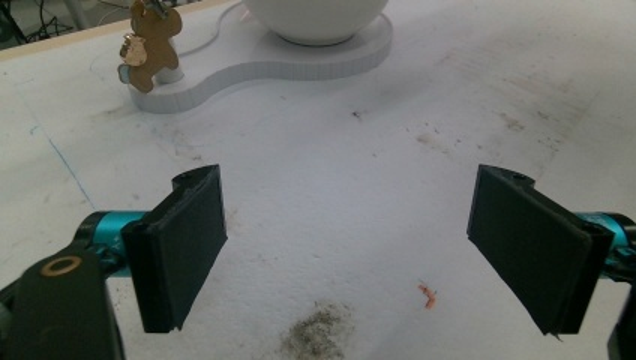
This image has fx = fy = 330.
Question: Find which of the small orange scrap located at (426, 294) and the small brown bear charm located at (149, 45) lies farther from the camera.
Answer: The small brown bear charm

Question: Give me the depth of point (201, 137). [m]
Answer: 0.219 meters

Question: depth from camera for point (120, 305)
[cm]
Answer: 13.5 centimeters

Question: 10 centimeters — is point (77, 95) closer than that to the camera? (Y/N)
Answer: N

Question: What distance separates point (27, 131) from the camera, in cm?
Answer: 21.7 centimeters

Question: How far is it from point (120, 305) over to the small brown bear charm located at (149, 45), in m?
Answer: 0.157 meters

